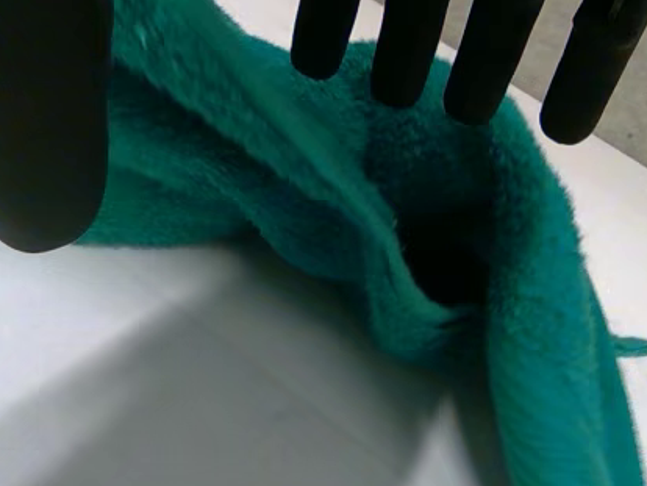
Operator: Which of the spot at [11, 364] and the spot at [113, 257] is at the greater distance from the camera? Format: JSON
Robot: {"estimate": "spot at [113, 257]"}
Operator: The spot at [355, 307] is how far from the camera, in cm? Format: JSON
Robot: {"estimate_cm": 23.4}
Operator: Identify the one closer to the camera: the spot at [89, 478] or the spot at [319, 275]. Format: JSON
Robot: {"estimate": "spot at [89, 478]"}
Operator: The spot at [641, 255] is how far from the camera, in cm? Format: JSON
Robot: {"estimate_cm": 40.6}
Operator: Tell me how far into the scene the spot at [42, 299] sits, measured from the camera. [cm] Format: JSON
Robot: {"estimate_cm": 18.0}
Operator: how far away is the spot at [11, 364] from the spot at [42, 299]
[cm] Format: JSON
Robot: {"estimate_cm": 2.5}
